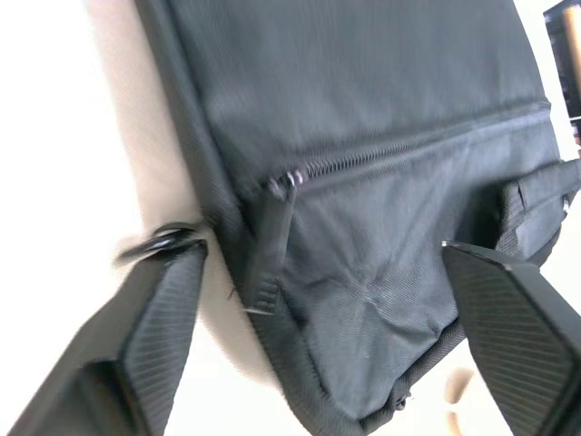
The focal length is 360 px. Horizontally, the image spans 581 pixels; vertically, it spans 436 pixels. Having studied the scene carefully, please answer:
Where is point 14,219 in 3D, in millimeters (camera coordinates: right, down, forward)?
(-66, 0, 84)

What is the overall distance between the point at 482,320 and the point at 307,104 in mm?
85

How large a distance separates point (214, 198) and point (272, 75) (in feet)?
0.152

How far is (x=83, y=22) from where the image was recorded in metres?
0.102

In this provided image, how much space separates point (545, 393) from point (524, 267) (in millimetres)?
24

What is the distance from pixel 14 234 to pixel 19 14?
58 mm

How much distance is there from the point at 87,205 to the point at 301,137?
2.66 inches

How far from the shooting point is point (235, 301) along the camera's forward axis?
11.3cm

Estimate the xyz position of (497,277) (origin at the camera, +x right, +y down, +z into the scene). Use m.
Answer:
(0.044, 0.013, 0.075)

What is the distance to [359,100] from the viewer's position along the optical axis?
5.49 inches

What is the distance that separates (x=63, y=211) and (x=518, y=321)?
0.107 m

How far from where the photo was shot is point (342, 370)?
113 mm

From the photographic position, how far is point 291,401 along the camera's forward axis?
110 millimetres

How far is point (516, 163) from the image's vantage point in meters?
0.204

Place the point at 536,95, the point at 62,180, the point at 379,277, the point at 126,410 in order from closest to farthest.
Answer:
the point at 126,410, the point at 62,180, the point at 379,277, the point at 536,95

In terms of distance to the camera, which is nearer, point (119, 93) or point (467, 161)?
point (119, 93)

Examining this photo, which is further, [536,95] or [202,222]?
[536,95]

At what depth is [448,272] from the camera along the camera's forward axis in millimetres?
97

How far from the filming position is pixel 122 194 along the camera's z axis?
0.323ft

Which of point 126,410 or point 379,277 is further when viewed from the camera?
point 379,277

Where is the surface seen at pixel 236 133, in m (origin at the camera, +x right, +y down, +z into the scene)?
(-0.016, -0.026, 0.110)

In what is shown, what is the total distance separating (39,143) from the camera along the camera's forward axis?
90mm

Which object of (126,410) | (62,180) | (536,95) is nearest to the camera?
(126,410)
